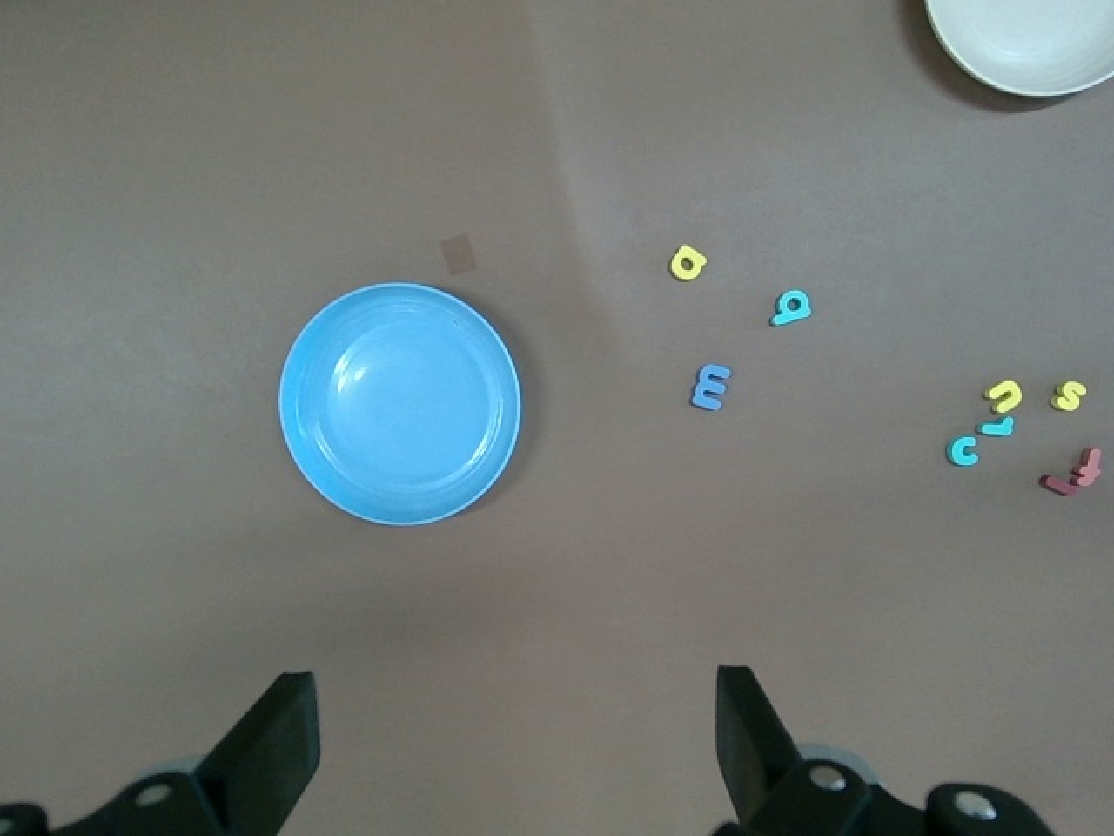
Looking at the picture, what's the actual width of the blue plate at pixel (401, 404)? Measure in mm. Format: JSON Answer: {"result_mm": 200}
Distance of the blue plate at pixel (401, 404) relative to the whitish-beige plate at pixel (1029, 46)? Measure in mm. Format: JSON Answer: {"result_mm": 587}
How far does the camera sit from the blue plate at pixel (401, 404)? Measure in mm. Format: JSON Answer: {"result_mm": 569}
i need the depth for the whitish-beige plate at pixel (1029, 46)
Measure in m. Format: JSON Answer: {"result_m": 0.538}
